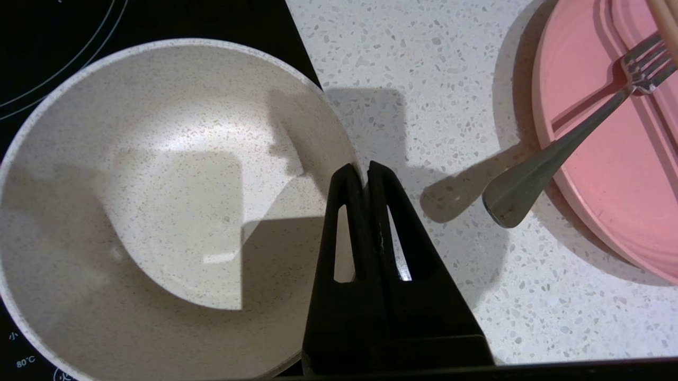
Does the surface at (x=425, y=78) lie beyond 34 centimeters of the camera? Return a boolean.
False

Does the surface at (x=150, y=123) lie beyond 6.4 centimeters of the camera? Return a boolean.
True

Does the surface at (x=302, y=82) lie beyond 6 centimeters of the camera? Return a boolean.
True

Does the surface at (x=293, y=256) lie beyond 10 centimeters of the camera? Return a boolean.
True

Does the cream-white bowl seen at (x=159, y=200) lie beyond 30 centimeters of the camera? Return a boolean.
False

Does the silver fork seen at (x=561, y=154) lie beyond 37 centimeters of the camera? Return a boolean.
False

